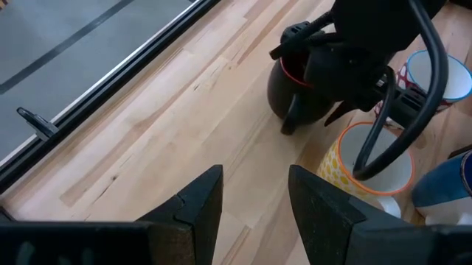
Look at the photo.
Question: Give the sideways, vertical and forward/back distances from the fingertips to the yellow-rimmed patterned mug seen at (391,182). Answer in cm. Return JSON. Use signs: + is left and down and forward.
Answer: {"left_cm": -16.5, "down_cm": 8.9, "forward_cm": 14.0}

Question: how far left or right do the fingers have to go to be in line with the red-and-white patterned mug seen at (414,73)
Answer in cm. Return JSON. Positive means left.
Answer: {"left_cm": -24.2}

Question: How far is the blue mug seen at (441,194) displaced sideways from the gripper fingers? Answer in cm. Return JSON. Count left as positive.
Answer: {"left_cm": -23.1}

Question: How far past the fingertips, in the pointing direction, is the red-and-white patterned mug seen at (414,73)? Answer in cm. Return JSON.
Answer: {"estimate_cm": 25.3}

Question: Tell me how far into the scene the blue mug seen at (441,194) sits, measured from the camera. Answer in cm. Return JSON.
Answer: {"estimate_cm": 28.1}

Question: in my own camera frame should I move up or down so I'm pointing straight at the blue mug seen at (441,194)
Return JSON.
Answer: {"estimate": "down"}

